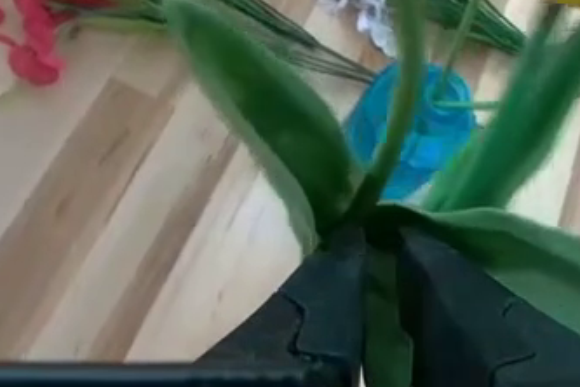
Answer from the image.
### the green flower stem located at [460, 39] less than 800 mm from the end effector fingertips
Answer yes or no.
Yes.

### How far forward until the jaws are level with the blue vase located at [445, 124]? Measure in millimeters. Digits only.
183

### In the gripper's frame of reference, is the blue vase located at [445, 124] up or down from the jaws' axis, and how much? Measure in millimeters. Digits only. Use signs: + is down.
29

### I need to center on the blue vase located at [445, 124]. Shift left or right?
right

